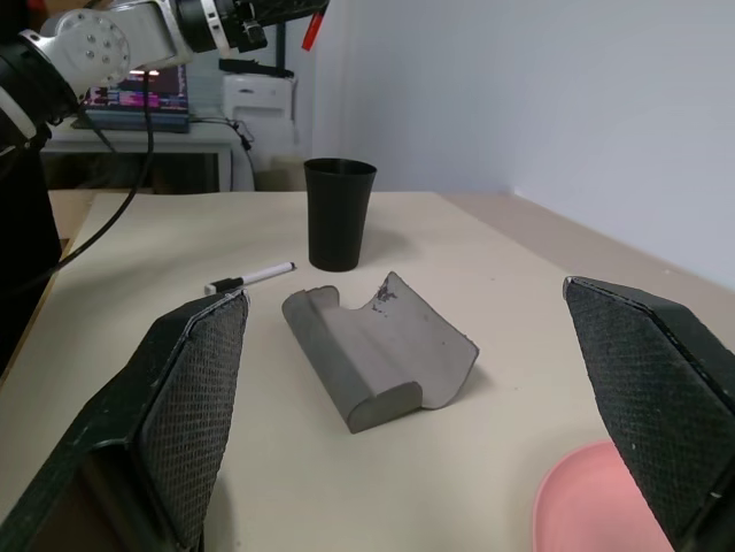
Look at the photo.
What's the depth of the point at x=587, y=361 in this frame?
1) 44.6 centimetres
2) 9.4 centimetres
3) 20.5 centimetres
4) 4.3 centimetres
2
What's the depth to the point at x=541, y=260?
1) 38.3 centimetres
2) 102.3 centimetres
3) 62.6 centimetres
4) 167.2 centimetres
3
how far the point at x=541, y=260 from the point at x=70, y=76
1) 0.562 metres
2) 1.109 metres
1
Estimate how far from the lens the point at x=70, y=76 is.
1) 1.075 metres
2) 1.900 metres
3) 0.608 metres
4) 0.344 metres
4
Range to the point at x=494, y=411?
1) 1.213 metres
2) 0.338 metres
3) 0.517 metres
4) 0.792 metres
2
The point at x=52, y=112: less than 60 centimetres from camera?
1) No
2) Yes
2
